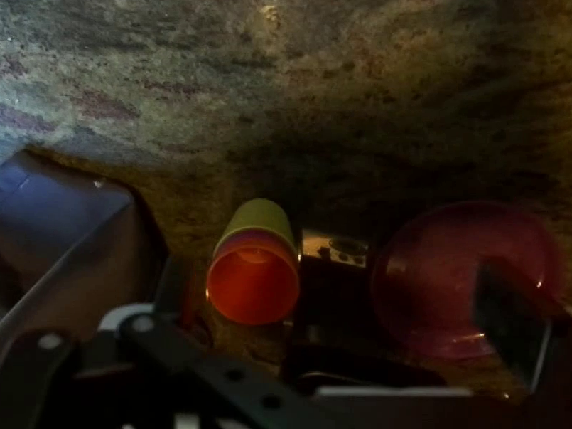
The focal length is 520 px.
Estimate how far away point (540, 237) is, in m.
0.506
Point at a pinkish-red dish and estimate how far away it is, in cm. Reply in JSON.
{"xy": [438, 269], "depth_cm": 53.9}
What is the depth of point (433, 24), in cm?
44.3
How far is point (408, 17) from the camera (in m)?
0.444
